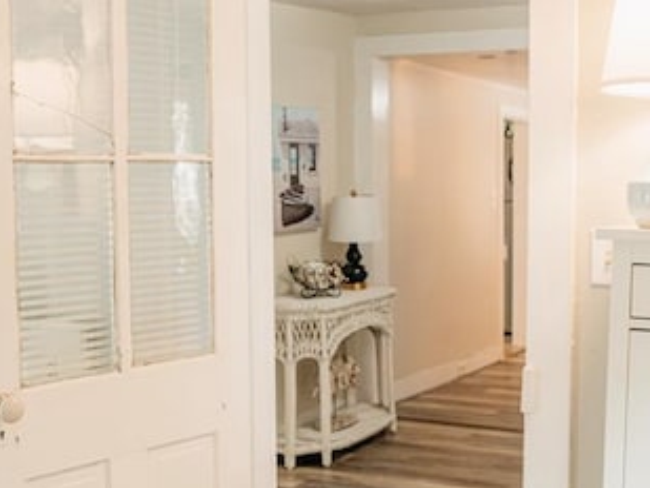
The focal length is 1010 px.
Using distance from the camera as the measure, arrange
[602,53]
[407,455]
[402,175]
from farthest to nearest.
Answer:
[402,175] → [407,455] → [602,53]

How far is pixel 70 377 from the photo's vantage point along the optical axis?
2.39 m

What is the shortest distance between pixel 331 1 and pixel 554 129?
328 centimetres

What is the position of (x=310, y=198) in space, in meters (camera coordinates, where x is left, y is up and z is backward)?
(0.08, 0.25, -5.66)

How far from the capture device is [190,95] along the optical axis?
2605 millimetres

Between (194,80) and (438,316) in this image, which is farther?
(438,316)

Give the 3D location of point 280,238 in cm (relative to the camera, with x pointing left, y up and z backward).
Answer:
(23, 3, -541)

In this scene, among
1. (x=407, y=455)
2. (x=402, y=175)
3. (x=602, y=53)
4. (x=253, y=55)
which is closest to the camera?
(x=602, y=53)

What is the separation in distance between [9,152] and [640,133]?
139 centimetres

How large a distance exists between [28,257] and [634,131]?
4.56ft

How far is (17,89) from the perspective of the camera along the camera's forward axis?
2.29 m

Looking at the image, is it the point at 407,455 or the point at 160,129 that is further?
the point at 407,455

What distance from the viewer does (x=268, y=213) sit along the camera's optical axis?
2.78m

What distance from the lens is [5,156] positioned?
2250 mm

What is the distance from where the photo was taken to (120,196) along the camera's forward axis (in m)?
2.45

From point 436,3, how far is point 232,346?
10.9 feet

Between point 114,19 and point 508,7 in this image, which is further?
point 508,7

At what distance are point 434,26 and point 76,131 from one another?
3715 mm

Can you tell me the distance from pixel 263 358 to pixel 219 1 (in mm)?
957

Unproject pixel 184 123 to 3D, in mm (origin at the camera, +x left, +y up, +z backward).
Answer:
(351, 303, -2595)

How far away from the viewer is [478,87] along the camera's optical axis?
24.7 feet

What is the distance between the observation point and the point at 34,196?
232cm

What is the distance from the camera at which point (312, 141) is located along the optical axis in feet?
18.6
